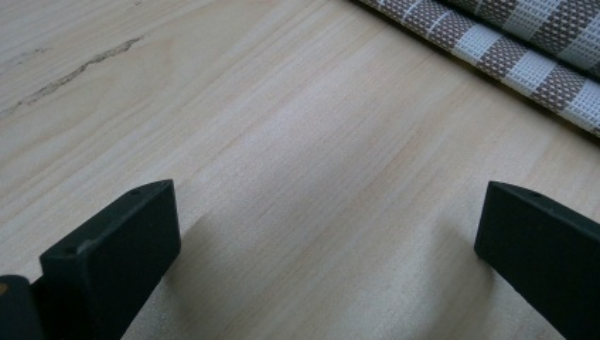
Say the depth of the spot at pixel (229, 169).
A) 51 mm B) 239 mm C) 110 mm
C
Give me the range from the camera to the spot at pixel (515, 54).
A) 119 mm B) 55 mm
A
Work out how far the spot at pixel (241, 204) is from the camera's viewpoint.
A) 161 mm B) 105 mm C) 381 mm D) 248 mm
B
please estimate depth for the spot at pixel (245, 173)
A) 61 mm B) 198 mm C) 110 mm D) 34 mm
C
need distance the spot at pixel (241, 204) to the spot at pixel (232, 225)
8 mm
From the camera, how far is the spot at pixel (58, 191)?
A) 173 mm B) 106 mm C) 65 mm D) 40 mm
B
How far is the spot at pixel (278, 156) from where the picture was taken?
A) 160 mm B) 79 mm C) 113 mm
C
